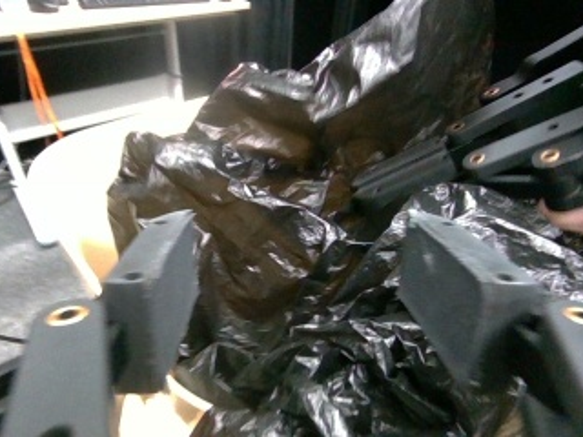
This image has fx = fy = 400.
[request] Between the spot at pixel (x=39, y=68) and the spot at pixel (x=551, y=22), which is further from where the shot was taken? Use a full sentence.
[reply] In terms of distance to the camera, between the spot at pixel (x=551, y=22) and the spot at pixel (x=39, y=68) the larger belongs to the spot at pixel (x=39, y=68).
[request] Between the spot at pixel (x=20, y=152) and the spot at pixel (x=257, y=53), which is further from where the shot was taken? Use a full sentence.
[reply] In terms of distance to the camera, between the spot at pixel (x=257, y=53) and the spot at pixel (x=20, y=152) the larger belongs to the spot at pixel (x=257, y=53).
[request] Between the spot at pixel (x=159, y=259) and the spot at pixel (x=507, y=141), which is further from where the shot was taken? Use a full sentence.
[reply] In terms of distance to the camera, between the spot at pixel (x=507, y=141) and the spot at pixel (x=159, y=259) the larger belongs to the spot at pixel (x=507, y=141).
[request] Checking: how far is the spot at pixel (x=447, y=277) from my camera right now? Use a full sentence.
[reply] In this image, the depth of the spot at pixel (x=447, y=277) is roughly 0.078 meters.
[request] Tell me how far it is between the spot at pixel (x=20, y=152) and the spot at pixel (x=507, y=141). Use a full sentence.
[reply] The spot at pixel (x=507, y=141) lies at a distance from the spot at pixel (x=20, y=152) of about 2.070 meters.
